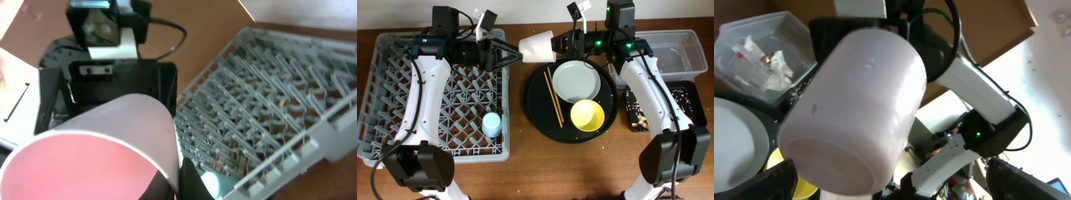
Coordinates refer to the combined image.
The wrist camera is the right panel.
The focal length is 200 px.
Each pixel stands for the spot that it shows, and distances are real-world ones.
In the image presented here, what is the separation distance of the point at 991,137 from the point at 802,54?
68.7cm

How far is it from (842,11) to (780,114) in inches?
15.72

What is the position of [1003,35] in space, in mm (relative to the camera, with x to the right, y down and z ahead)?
(450, -265, 795)

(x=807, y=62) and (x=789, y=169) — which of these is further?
(x=807, y=62)

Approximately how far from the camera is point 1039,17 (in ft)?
7.41

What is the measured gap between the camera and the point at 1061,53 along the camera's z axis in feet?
7.85

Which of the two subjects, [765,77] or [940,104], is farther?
[940,104]

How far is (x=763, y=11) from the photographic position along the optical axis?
2.361 ft

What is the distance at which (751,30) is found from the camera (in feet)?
1.74

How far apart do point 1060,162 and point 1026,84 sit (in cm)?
146.1

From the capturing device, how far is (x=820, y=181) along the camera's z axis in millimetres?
103

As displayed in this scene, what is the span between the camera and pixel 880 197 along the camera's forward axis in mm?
602

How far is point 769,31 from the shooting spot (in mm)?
653

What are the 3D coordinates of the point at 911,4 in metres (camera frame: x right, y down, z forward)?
(0.024, -0.125, 0.255)

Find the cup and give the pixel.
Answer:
[855, 105]

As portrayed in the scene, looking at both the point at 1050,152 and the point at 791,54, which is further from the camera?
the point at 1050,152

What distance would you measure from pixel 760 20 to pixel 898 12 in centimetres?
47.8

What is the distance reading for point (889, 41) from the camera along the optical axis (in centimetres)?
11.5
